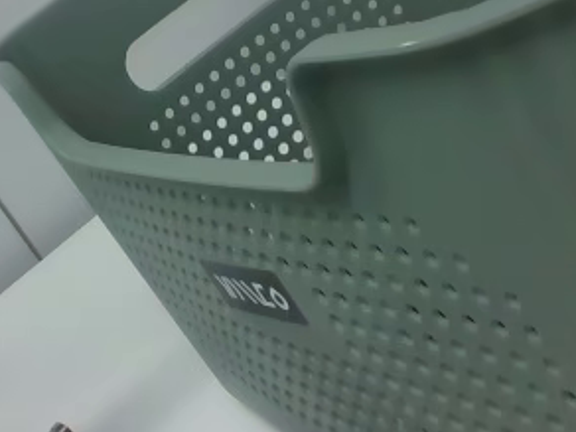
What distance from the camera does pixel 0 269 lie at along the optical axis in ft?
2.943

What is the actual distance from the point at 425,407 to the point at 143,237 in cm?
14.9

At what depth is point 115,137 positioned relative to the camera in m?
0.544

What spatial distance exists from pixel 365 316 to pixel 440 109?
4.21 inches

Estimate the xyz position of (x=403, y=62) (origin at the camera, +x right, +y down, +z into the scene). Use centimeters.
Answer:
(2.3, -3.1, 24.0)

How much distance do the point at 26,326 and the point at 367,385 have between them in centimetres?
44.8

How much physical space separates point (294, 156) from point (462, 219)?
322 millimetres

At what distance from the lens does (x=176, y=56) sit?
0.942 meters

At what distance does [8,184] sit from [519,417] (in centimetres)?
63.9

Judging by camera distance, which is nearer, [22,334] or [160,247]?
[160,247]

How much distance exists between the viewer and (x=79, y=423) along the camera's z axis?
62.5cm

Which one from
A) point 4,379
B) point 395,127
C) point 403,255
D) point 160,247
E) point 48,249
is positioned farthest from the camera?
point 48,249

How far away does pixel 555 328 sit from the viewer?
0.914 feet

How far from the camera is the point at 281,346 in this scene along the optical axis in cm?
41.3

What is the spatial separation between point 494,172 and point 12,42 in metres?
0.311

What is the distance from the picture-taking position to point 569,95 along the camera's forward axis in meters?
0.232

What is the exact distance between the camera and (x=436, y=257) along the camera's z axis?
0.956 ft

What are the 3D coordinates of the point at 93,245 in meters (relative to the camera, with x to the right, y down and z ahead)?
(-0.138, 0.021, 0.841)

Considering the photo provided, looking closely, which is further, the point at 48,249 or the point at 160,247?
the point at 48,249

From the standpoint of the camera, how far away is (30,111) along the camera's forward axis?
453 mm

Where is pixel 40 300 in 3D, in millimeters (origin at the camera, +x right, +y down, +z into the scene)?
(-168, 58, 805)

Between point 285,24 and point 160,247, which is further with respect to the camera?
point 285,24

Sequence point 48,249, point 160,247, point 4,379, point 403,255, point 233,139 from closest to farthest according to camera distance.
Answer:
1. point 403,255
2. point 160,247
3. point 233,139
4. point 4,379
5. point 48,249
